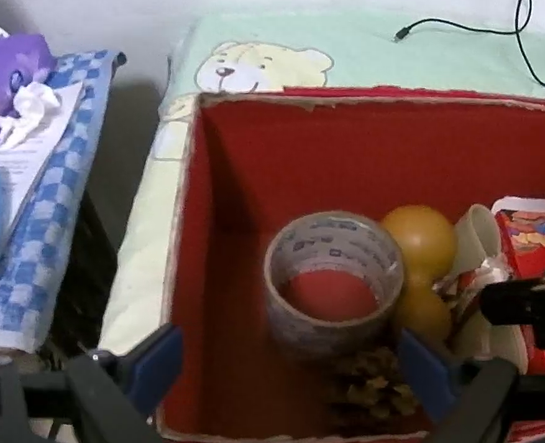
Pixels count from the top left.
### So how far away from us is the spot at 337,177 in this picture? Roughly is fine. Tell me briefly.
Somewhere near 30 cm.

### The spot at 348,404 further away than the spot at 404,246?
no

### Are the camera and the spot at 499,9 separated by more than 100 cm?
no

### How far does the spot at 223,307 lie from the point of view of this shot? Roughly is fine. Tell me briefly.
Its depth is about 30 cm.

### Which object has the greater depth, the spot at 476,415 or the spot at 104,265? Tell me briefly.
The spot at 104,265 lies farther out.

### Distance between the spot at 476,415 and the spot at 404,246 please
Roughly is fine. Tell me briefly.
Close to 22 cm.

